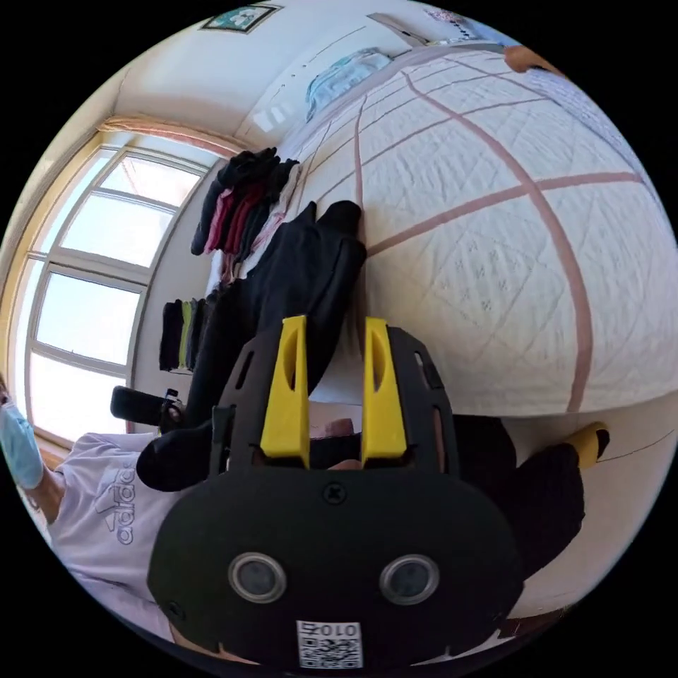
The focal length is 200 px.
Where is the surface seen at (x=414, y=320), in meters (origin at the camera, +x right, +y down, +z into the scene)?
(0.064, -0.021, 0.164)

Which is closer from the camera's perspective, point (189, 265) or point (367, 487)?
point (367, 487)

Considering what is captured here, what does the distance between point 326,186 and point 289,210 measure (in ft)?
0.563

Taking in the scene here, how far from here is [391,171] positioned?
19.9cm

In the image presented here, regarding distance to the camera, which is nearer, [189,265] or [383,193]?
[383,193]

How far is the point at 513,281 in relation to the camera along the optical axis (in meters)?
0.102

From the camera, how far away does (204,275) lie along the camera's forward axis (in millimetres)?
1241

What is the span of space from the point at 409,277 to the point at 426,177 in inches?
4.92

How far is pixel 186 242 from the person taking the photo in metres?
1.146

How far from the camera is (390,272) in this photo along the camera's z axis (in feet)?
0.606

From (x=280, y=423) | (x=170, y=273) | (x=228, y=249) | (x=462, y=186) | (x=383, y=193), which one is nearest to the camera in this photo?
(x=280, y=423)

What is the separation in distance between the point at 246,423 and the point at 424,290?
16.0 cm

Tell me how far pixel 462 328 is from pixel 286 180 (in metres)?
0.643

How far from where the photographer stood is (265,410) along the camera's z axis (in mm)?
69

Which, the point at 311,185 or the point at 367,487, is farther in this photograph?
the point at 311,185

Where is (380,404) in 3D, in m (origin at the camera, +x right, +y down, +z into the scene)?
(0.015, 0.022, 0.072)

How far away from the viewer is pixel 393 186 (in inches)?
7.58

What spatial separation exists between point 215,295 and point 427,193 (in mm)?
811

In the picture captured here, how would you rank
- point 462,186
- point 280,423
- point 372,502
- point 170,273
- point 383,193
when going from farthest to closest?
1. point 170,273
2. point 383,193
3. point 462,186
4. point 280,423
5. point 372,502

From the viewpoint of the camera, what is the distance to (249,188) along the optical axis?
1.306 feet

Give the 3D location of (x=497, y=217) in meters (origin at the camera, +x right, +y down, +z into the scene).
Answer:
(0.123, -0.100, 0.105)

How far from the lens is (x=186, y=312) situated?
2.816 feet
